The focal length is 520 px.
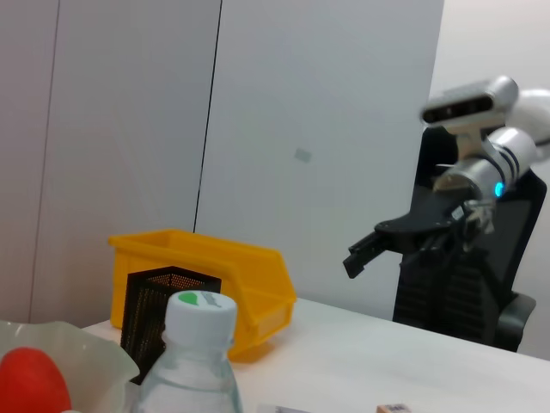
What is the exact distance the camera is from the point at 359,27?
2.975 ft

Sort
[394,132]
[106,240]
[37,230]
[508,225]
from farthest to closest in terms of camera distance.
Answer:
1. [508,225]
2. [394,132]
3. [106,240]
4. [37,230]

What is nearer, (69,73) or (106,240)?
(69,73)

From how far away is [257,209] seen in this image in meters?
0.983

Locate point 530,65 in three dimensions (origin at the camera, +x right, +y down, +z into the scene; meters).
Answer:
(0.879, -0.479, 1.777)

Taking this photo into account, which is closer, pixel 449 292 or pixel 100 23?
pixel 100 23

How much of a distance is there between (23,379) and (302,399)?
10.90 inches

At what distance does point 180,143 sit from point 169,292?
454mm

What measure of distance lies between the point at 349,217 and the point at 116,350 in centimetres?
55.2

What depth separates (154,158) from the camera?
84.9cm

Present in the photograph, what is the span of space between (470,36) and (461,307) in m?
0.926

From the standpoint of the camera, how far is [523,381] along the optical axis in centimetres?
68.2

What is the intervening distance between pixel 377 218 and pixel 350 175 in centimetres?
9.0

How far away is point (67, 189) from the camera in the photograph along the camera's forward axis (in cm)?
67.7

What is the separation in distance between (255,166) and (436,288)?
1017mm

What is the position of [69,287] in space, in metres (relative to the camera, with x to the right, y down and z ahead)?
(-0.267, 0.106, 0.705)

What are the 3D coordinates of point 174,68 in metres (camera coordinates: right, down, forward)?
(-0.155, -0.231, 0.867)

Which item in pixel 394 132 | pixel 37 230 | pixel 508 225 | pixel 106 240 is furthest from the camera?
pixel 508 225

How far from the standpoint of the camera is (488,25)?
5.936 ft

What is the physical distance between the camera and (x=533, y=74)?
1777 mm

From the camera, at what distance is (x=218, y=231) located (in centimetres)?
100.7

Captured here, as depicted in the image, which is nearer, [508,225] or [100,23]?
[100,23]

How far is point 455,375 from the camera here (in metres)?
0.671
